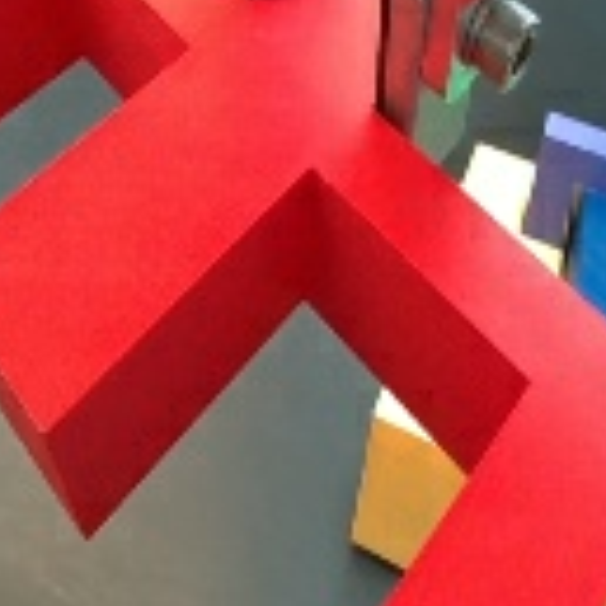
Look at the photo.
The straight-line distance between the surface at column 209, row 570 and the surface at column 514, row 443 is 20.2 cm.
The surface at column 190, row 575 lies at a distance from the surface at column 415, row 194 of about 19.4 cm.
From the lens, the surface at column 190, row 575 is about 28.1 cm away.
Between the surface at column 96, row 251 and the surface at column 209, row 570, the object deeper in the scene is the surface at column 209, row 570.
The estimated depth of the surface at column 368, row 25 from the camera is 13.8 cm.
